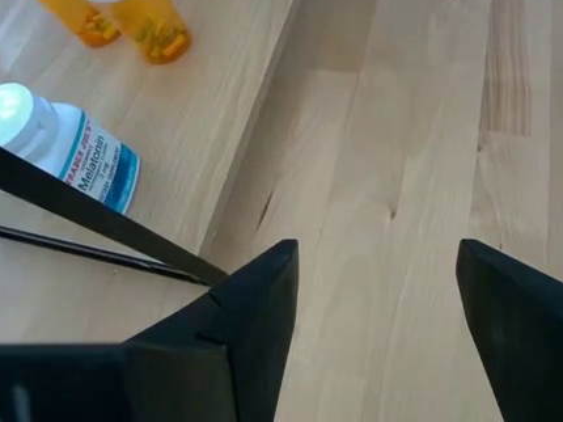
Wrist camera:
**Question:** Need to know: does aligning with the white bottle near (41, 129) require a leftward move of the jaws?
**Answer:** Yes

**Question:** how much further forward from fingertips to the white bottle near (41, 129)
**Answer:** 0.099 meters

